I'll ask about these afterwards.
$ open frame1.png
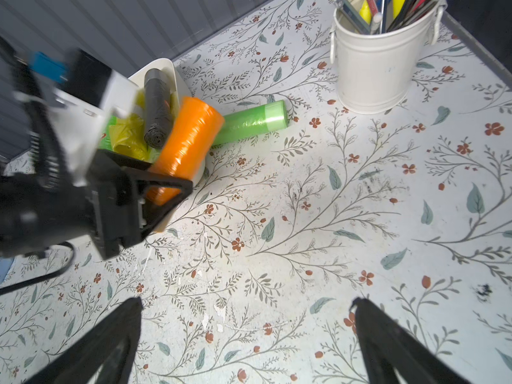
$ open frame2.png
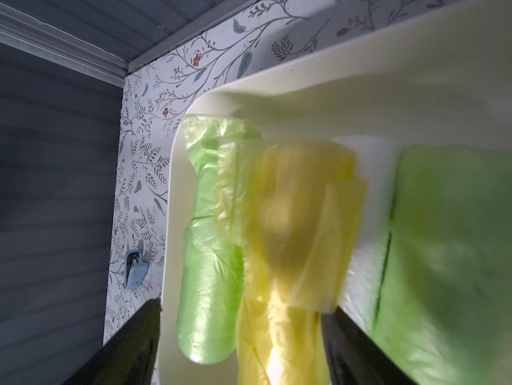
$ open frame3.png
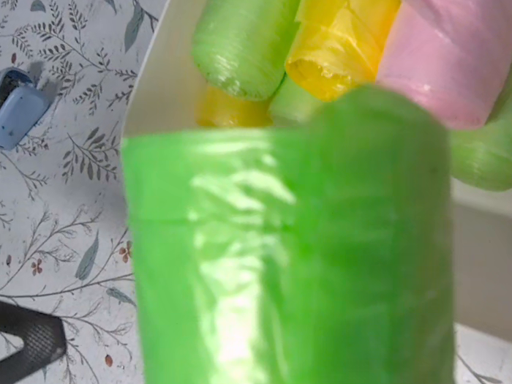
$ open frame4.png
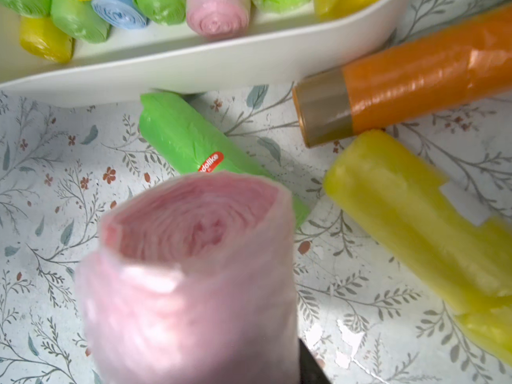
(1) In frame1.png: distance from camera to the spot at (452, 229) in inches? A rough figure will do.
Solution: 9 inches
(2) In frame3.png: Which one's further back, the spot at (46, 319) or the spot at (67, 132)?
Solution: The spot at (67, 132)
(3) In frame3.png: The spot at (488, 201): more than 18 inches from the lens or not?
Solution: Nope
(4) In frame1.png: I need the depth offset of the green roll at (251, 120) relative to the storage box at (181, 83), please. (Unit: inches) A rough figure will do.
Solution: -2 inches
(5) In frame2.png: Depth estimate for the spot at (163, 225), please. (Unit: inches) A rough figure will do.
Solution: 13 inches
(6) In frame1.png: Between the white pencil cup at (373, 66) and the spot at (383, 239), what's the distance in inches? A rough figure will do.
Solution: 7 inches
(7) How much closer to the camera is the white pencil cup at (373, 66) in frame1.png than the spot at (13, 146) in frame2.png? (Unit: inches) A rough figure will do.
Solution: 5 inches
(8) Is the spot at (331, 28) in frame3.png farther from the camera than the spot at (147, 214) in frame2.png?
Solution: Nope
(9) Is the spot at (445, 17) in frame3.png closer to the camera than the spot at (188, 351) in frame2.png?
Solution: Nope
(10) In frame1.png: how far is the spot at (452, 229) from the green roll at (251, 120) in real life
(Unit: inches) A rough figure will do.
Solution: 11 inches
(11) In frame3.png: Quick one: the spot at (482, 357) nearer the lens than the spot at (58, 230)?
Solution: Yep
